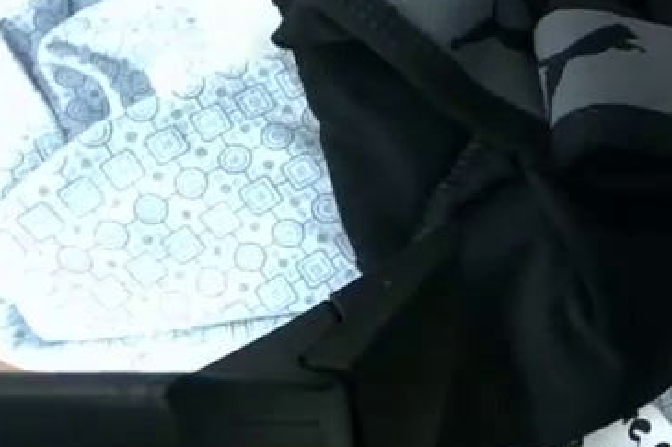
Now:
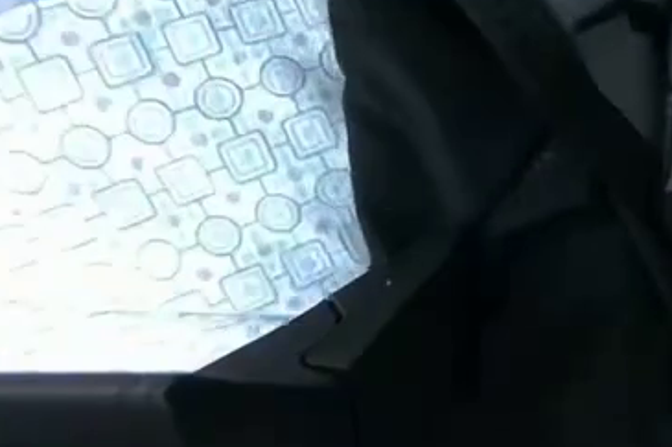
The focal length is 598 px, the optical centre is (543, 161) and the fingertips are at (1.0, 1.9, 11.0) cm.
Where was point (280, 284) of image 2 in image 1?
[298, 286]
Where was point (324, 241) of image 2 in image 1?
[325, 249]
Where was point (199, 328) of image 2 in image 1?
[245, 329]
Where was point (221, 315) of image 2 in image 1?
[259, 317]
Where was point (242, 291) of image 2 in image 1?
[271, 296]
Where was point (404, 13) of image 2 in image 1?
[346, 65]
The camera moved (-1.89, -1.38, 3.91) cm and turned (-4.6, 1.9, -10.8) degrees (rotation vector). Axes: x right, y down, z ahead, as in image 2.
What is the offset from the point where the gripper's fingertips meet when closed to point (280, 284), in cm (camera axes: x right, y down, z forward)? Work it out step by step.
In image 1: (298, 286)
Lens distortion: small
With the camera's turn undone = (298, 286) rotated by (4.6, -1.9, 10.8) degrees = (263, 188)
Disparity in y = 188 − 284 = -96 px
Pixels from centre = 188 − 161 = 27 px
Depth = (focal length × move down − pixels from centre × move ahead) / disparity = (598 × (-1.38) − 27 × 3.91) / (-96) = (-825.24 − 105.57) / (-96) = -930.81 / (-96) = 9.7 cm
Right of the camera = (x − centre x) × depth / focal length = (280 − 543) × 9.7 / 598 = -4.3 cm
Down from the camera = (y − centre y) × depth / focal length = (284 − 161) × 9.7 / 598 = 2.0 cm
From the fingertips = (right, down, depth) − fingertips = (-4.3, 2.0, 9.7) − (1.0, 1.9, 11.0) = (-5.3, 0.1, -1.3) cm
Would closing now pinch that exact spot? no
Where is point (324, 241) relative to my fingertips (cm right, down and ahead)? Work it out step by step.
In image 1: (325, 249)
Lens distortion: small
With the camera's turn undone = (325, 249) rotated by (4.6, -1.9, 10.8) degrees = (295, 157)
Disparity in y = 157 − 241 = -84 px
Pixels from centre = 157 − 161 = -4 px
Depth = (focal length × move down − pixels from centre × move ahead) / disparity = (598 × (-1.38) − (-4) × 3.91) / (-84) = (-825.24 − (-15.64)) / (-84) = -809.6 / (-84) = 9.6 cm
Right of the camera = (x − centre x) × depth / focal length = (324 − 543) × 9.6 / 598 = -3.5 cm
Down from the camera = (y − centre y) × depth / focal length = (241 − 161) × 9.6 / 598 = 1.3 cm
From the fingertips = (right, down, depth) − fingertips = (-3.5, 1.3, 9.6) − (1.0, 1.9, 11.0) = (-4.5, -0.6, -1.4) cm
Would closing now pinch that exact spot? maybe
